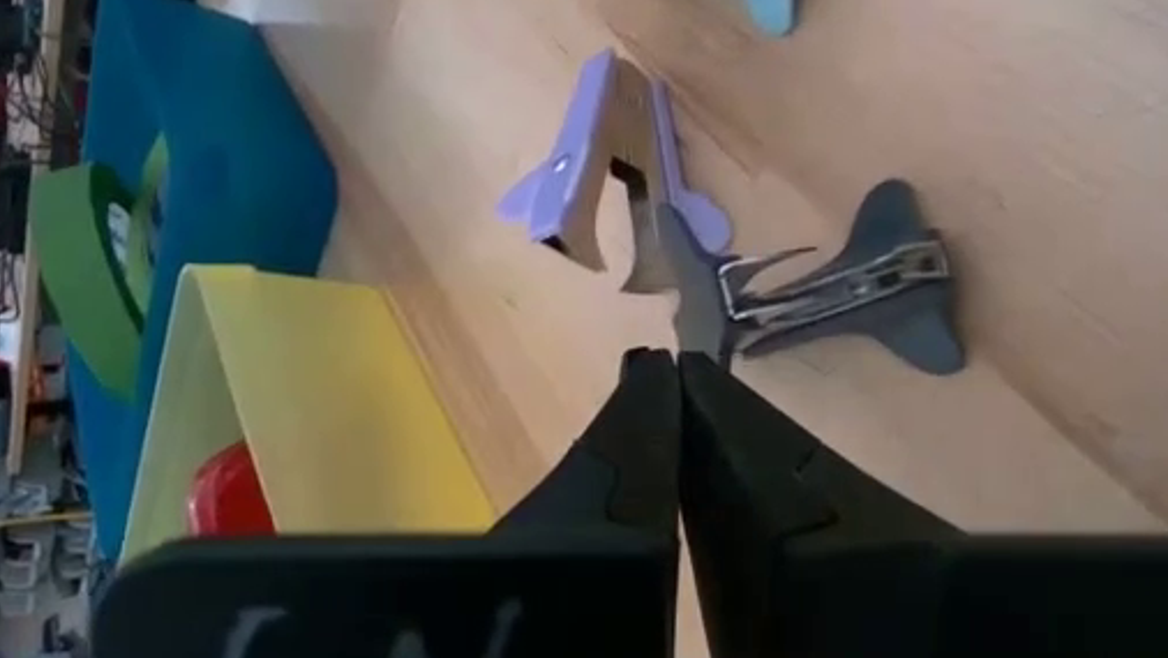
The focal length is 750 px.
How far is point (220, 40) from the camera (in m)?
0.367
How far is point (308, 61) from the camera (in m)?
0.351
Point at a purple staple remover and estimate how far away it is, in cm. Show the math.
Location: (617, 137)
Endpoints: (559, 137), (728, 241)
Size in pixels = √((728 − 559)² + (241 − 137)²) = 198 px
Actual size ≈ 4.4 cm
Depth = focal length × actual size / size in pixels = 750 × 4.4 / 198 = 16.7 cm
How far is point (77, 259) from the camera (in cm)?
32.2
